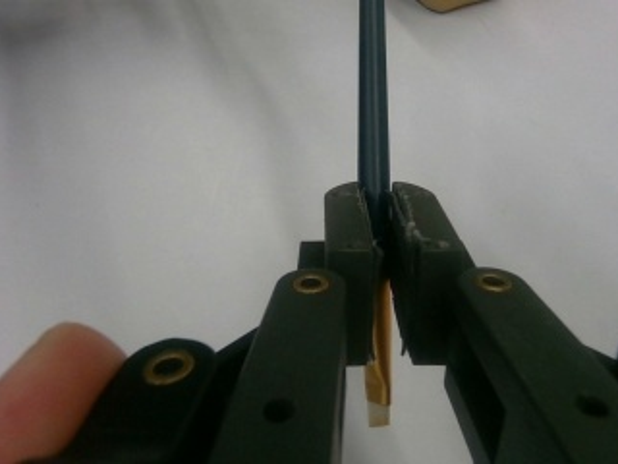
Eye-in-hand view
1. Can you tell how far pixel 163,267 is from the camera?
6.9 in
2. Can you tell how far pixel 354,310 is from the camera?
3.1 in
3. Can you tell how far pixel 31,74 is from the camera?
9.4 in
